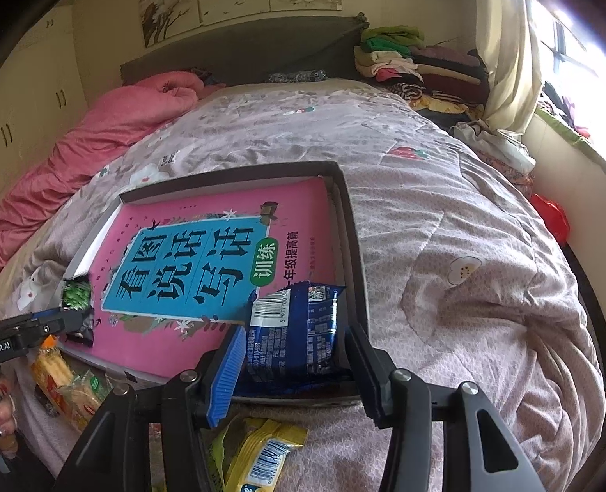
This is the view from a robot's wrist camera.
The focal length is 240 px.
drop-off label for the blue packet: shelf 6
### Work out whether the yellow packet at (257, 459) or the surface at (471, 356) is the more distant one.
surface at (471, 356)

### Need depth of the blue snack packet at (292, 330) from the camera. Answer in cm.
12

### Estimate, in the real 3D scene, the distance from the yellow packet at (257, 459) to the surface at (175, 269). Answer in cm.
17

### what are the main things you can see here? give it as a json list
["bed", "open box", "pink book", "blue packet", "yellow packet", "green packet", "pink blanket", "pile of folded clothes", "curtain", "gripper"]

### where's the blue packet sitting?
it's in the open box, on top of the pink book.

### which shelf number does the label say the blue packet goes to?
it goes to shelf 6.

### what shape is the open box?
it's rectangular.

### For this photo, is the surface at (338, 98) or the surface at (150, 227) closer to the camera?
surface at (150, 227)

